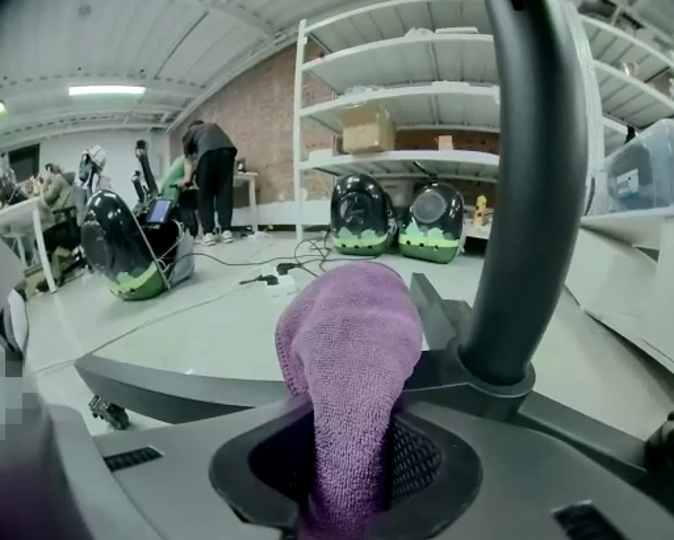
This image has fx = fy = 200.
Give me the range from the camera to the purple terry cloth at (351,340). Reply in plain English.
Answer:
The purple terry cloth at (351,340) sits about 0.09 m away.
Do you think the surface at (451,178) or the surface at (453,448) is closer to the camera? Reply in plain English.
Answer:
The surface at (453,448) is the nearer one.
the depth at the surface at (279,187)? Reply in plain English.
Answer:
About 2.45 m from the camera.
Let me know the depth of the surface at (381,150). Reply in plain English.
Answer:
1.14 m.
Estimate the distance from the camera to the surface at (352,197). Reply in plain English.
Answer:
Roughly 0.94 m from the viewpoint.
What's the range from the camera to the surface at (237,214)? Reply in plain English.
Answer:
Approximately 2.92 m.
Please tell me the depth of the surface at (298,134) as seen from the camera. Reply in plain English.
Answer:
1.41 m from the camera.
